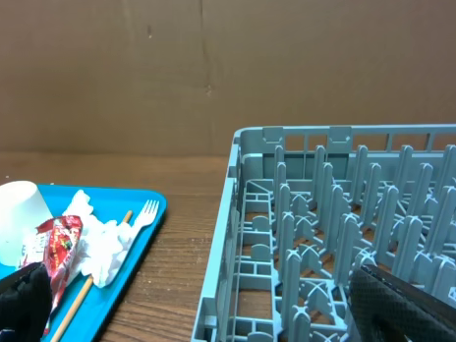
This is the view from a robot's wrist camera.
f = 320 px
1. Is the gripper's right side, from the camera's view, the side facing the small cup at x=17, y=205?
No
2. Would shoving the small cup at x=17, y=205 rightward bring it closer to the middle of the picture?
Yes
